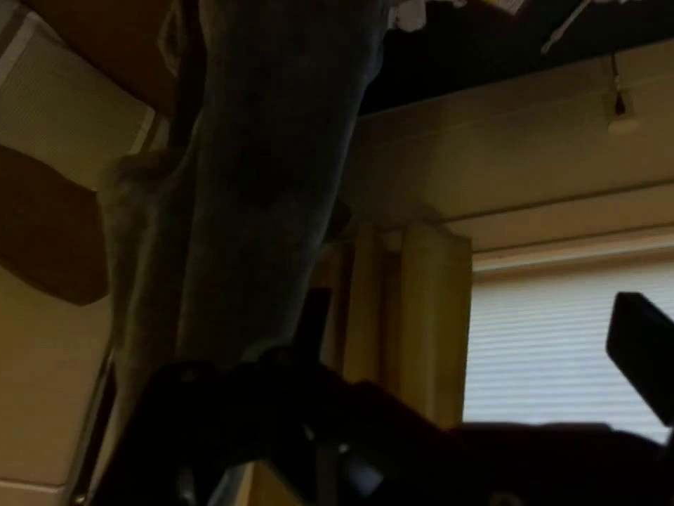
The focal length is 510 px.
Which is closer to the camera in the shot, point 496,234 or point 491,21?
point 491,21

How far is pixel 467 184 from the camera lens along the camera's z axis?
1.71m

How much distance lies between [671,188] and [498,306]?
1.923 ft

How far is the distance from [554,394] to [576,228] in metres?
0.49

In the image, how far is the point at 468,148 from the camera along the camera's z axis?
1760 mm

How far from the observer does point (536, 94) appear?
1.70m

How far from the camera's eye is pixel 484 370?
151.2 centimetres

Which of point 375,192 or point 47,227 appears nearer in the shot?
point 47,227

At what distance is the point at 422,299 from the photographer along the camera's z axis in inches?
61.38

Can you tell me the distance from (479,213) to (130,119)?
1051 millimetres

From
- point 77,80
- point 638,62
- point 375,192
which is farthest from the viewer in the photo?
point 375,192

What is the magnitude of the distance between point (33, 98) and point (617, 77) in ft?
5.22

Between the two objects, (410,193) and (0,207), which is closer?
(0,207)

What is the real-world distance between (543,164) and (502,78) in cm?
52.9

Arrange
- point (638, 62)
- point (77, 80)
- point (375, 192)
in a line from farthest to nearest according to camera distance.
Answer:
1. point (375, 192)
2. point (638, 62)
3. point (77, 80)

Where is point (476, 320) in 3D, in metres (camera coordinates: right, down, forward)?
(0.435, 0.212, 1.577)

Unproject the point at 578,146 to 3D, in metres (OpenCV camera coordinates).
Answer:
(0.752, -0.331, 1.551)

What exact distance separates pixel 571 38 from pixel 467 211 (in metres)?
0.71

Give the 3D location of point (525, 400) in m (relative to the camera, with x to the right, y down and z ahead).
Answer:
(0.531, 0.417, 1.413)

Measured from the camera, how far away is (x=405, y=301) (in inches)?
62.45

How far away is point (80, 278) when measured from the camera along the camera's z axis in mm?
1523

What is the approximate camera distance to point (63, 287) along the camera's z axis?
1523 mm

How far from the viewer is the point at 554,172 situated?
1563 millimetres
